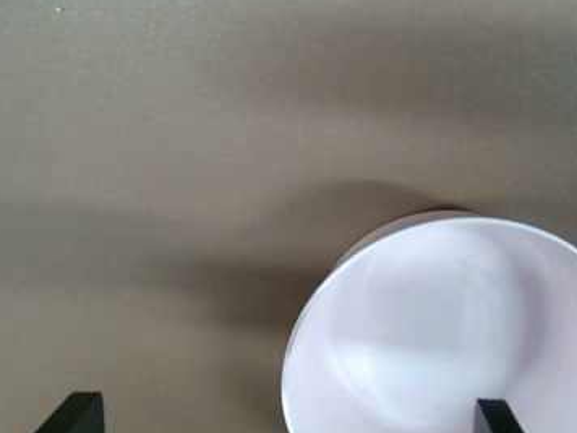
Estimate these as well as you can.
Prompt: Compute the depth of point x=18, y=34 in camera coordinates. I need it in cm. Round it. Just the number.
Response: 22

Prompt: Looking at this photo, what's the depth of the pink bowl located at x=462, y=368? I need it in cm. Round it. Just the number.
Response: 25

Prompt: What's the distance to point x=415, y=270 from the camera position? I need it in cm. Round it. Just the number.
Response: 24

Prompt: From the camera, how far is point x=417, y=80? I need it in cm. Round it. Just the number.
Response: 22

